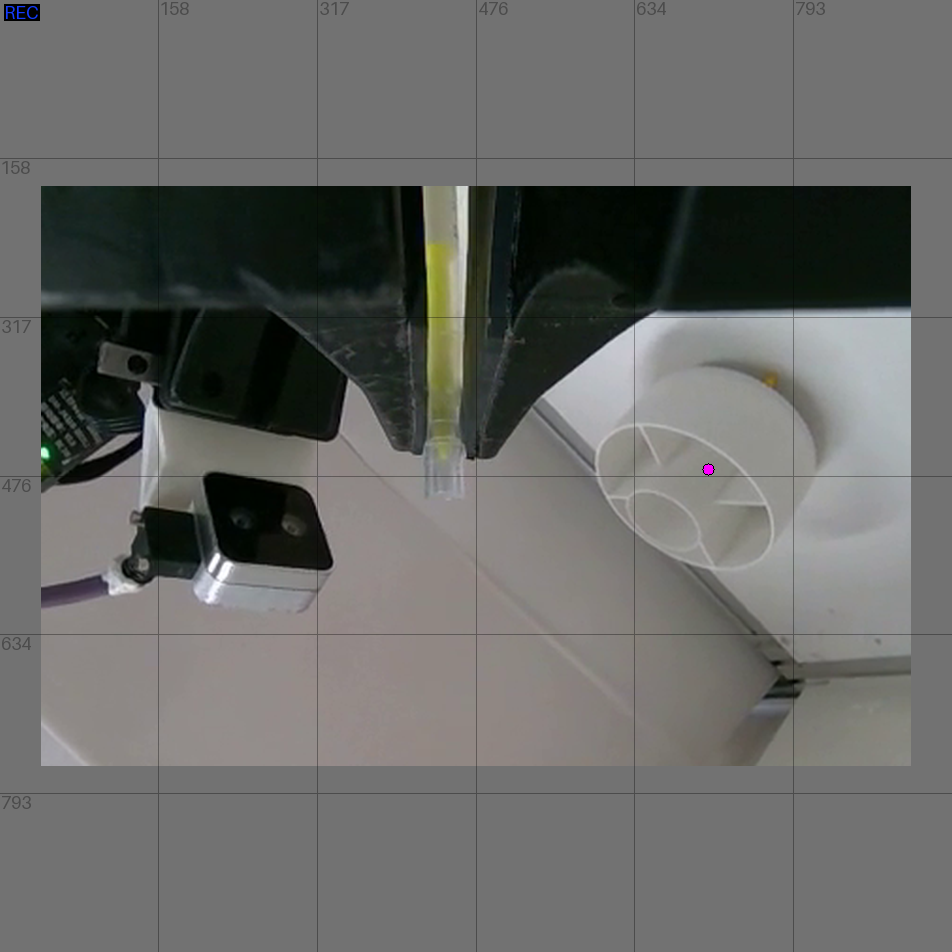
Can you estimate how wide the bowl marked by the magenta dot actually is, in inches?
5.4 in
